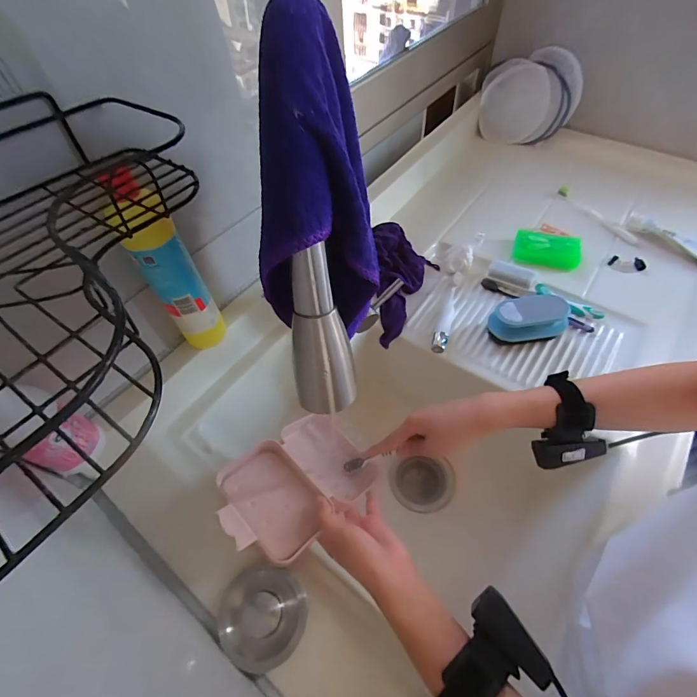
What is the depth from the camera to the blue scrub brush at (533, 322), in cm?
55.6
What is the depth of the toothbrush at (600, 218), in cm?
71.3
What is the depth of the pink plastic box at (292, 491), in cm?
42.8
